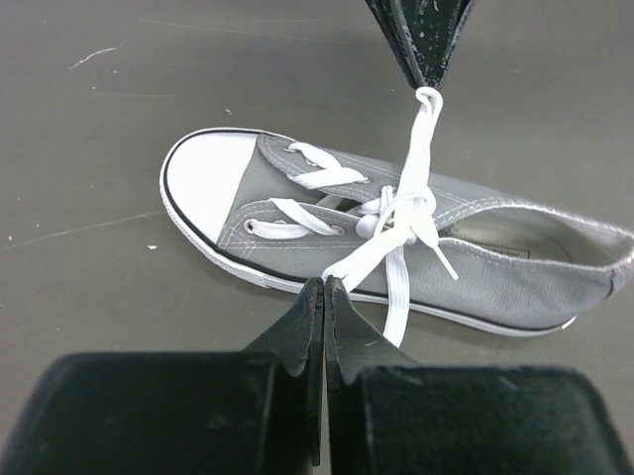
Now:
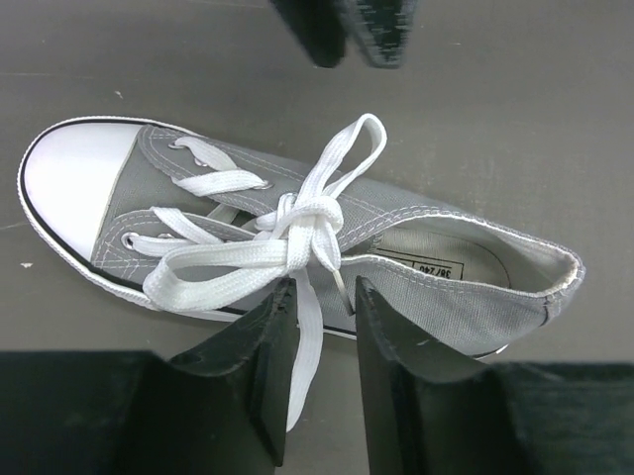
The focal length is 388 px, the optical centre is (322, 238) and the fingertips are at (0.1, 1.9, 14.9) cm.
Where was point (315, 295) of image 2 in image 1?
[406, 270]
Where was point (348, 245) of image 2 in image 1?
[439, 226]
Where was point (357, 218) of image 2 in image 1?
[445, 205]
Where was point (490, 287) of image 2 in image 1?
[561, 265]
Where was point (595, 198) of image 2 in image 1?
out of view
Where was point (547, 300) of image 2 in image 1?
[613, 272]
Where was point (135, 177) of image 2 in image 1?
[256, 174]
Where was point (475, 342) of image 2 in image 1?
[545, 314]
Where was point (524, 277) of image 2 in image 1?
[587, 259]
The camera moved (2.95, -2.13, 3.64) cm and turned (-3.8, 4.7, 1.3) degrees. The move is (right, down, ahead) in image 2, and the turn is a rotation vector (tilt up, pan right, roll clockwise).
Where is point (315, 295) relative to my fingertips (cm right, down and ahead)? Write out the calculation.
In image 1: (406, 270)
Lens distortion: small
Corrected for the turn = (406, 270) rotated by (3.8, -4.7, -1.3) degrees = (373, 242)
Parallax in x = 373 - 315 = 58 px
Pixels from centre = 373 - 322 = 51 px
Depth = (focal length · move right - pixels from centre · move ahead) / parallax = (388 · 2.95 - 51 · 3.64) / 58 = (1144.6 - 185.64) / 58 = 958.96 / 58 = 16.5 cm
Right of the camera = (x - centre x) · depth / focal length = (315 - 322) · 16.5 / 388 = -0.3 cm
Down from the camera = (y - centre y) · depth / focal length = (295 - 238) · 16.5 / 388 = 2.4 cm
From the fingertips = (right, down, depth) - fingertips = (-0.3, 2.4, 16.5) - (0.1, 1.9, 14.9) = (-0.4, 0.5, 1.6) cm
Would the fingertips close on that exact spot? maybe
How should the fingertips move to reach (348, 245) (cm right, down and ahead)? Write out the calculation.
In image 1: (439, 226)
Lens distortion: small
Corrected for the turn = (439, 226) rotated by (3.8, -4.7, -1.3) degrees = (405, 198)
Parallax in x = 405 - 348 = 57 px
Pixels from centre = 405 - 322 = 83 px
Depth = (focal length · move right - pixels from centre · move ahead) / parallax = (388 · 2.95 - 83 · 3.64) / 57 = (1144.6 - 302.12) / 57 = 842.48 / 57 = 14.8 cm
Right of the camera = (x - centre x) · depth / focal length = (348 - 322) · 14.8 / 388 = 1.0 cm
Down from the camera = (y - centre y) · depth / focal length = (245 - 238) · 14.8 / 388 = 0.3 cm
From the fingertips = (right, down, depth) - fingertips = (1.0, 0.3, 14.8) - (0.1, 1.9, 14.9) = (0.9, -1.6, -0.1) cm
Would the fingertips close on that exact spot? maybe
